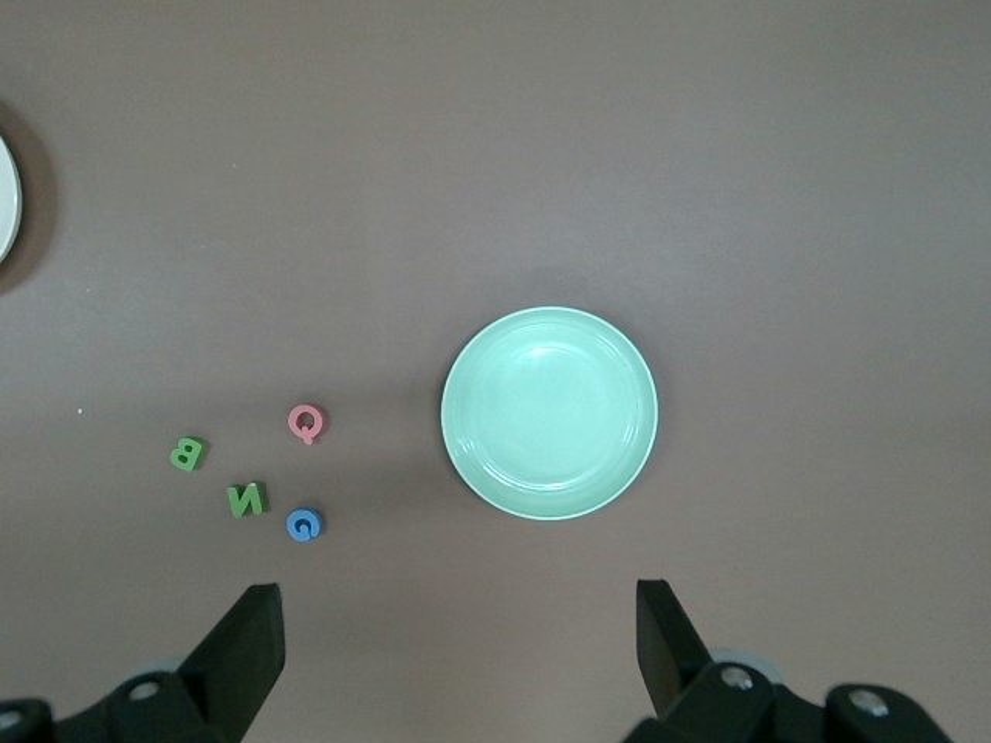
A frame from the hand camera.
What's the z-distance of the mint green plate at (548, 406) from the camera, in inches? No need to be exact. 22 inches
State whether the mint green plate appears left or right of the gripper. right
